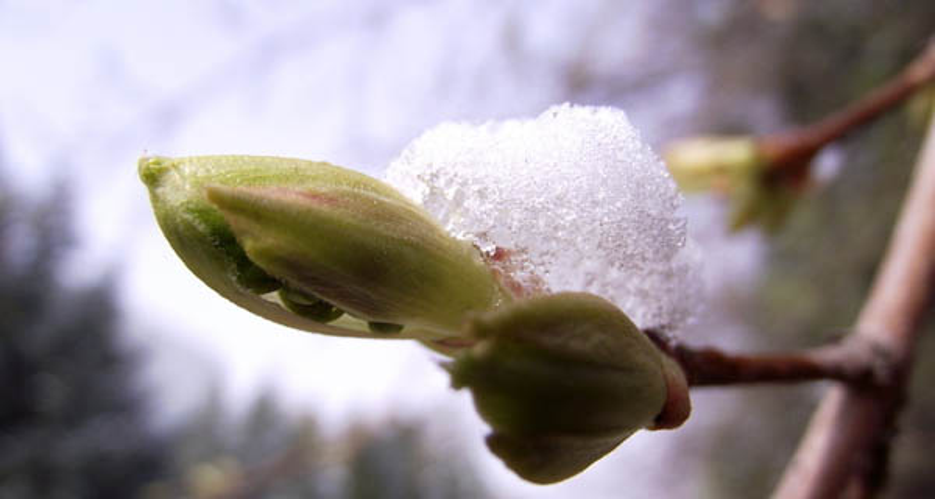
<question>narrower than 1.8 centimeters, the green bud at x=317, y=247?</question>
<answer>Yes</answer>
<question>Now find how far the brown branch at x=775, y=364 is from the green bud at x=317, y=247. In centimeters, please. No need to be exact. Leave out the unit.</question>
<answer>3</answer>
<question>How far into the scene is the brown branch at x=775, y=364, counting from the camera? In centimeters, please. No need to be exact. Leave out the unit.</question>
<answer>6</answer>
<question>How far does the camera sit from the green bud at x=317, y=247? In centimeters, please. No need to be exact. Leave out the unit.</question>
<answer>4</answer>
